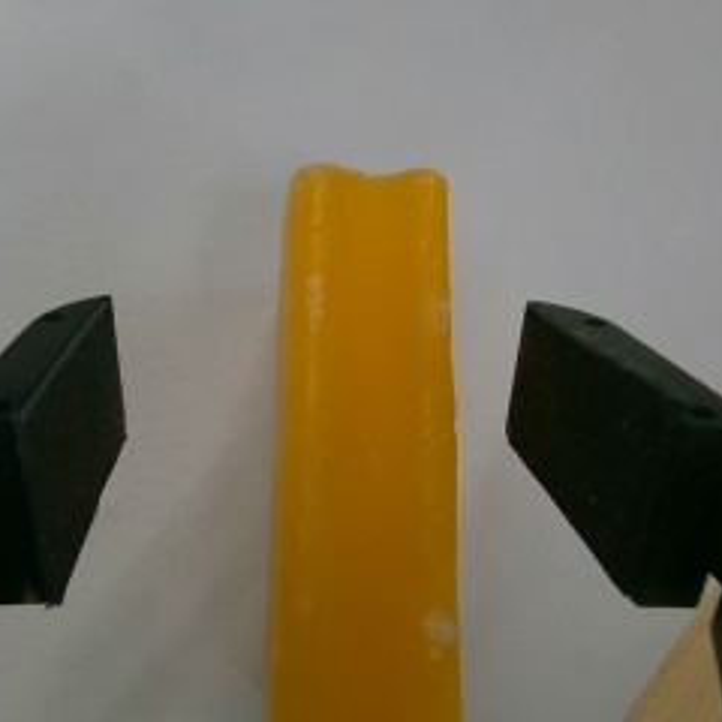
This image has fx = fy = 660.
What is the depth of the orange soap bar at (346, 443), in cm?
11.0
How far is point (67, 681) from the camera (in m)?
0.156
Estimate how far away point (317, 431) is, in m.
0.109
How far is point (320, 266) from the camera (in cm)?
11.7
